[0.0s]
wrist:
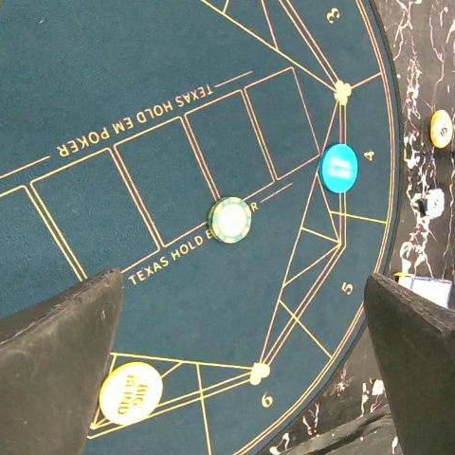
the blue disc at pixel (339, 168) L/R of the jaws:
Right
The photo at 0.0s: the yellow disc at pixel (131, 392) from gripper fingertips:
9.0 inches
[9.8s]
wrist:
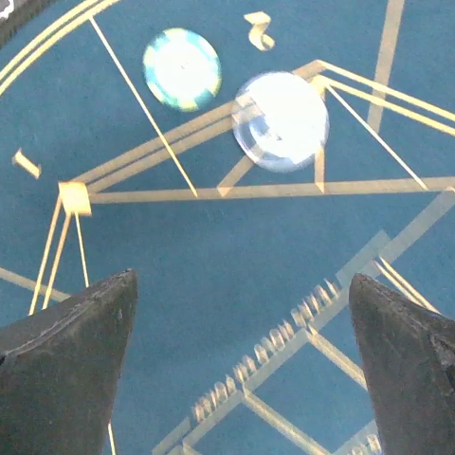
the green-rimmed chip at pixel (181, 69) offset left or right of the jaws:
Left: 1.3 inches
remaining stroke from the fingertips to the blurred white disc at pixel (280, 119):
4.3 inches
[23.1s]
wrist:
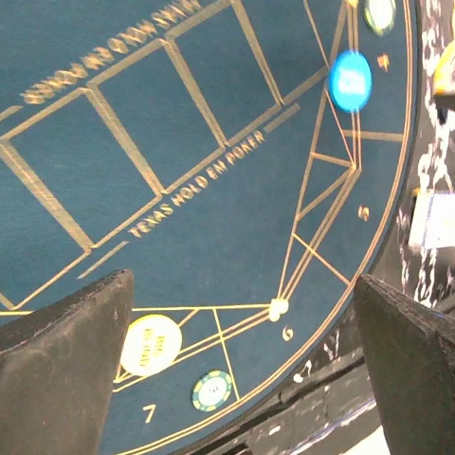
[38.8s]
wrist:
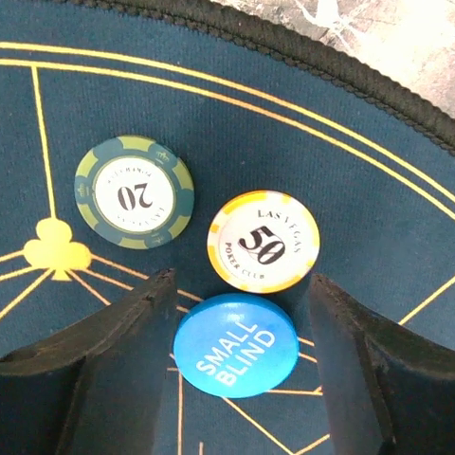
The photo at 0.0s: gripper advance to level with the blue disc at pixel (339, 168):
9.4 inches
